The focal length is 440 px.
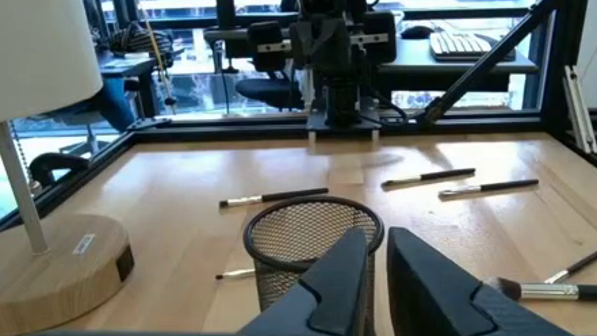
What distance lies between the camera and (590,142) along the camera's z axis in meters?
0.593

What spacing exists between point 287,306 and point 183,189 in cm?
55.4

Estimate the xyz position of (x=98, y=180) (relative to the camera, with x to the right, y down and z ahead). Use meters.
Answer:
(-0.281, 0.018, 0.643)

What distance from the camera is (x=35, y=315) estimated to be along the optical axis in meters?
0.360

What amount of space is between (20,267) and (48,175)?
29.2 cm

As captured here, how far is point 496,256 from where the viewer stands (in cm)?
40.7

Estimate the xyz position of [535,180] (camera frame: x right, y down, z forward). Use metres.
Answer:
(0.307, 0.017, 0.542)

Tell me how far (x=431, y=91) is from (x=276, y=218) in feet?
2.286

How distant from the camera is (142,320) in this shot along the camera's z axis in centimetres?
37.0

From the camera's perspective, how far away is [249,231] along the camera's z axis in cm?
28.9

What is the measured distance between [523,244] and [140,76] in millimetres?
2168

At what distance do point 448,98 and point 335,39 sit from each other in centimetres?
28.7

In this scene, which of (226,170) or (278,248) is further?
(226,170)

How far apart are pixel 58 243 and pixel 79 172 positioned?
24.5 cm

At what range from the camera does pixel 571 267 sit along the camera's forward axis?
0.377 meters

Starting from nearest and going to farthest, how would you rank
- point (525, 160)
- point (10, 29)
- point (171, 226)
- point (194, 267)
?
point (10, 29) → point (194, 267) → point (171, 226) → point (525, 160)

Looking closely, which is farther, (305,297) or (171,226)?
(171,226)

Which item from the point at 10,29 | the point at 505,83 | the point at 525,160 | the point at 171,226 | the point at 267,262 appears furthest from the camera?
the point at 505,83

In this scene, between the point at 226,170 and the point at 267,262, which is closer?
the point at 267,262

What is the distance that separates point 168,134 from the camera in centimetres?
79.3

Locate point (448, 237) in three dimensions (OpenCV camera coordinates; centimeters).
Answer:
(15.7, 7.3, 44.4)

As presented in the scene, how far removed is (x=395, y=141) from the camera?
2.357 feet

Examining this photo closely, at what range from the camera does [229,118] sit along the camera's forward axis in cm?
84.0
